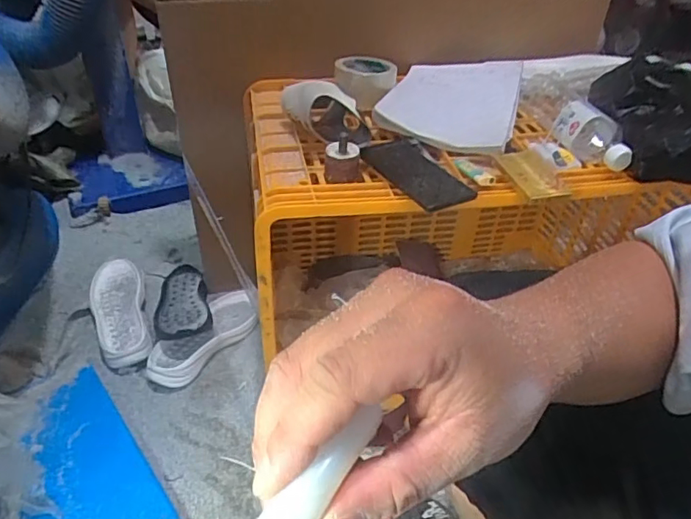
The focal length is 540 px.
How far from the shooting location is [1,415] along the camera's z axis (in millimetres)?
630

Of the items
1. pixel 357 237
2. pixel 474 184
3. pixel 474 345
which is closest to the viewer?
pixel 474 345

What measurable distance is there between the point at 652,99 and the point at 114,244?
1.18 meters

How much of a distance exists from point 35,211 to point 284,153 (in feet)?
2.83

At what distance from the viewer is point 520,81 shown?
873 mm

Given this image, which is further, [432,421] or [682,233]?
[682,233]

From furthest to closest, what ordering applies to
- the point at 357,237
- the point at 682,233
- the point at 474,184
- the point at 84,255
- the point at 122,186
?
the point at 122,186 > the point at 84,255 > the point at 357,237 > the point at 474,184 > the point at 682,233

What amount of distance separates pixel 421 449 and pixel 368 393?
0.03 m

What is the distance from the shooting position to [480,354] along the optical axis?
180 mm

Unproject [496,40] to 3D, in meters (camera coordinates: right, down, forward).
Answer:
(0.357, -0.517, 1.269)

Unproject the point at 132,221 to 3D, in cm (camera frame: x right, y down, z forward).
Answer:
(-56.6, -10.1, 142.4)

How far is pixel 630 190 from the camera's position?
2.269 feet

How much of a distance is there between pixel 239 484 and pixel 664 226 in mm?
725

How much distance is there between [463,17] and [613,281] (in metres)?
1.01

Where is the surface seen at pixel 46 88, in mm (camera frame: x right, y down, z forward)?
(-937, -535, 1678)

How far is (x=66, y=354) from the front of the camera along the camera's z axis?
103.5 cm

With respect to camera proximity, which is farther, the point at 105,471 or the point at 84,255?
the point at 84,255

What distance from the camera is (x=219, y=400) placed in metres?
0.98

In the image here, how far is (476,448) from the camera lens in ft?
0.61

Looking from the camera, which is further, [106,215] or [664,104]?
[106,215]

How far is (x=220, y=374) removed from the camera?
1.03 meters

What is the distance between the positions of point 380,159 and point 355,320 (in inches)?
21.90

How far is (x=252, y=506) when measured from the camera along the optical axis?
2.712 feet
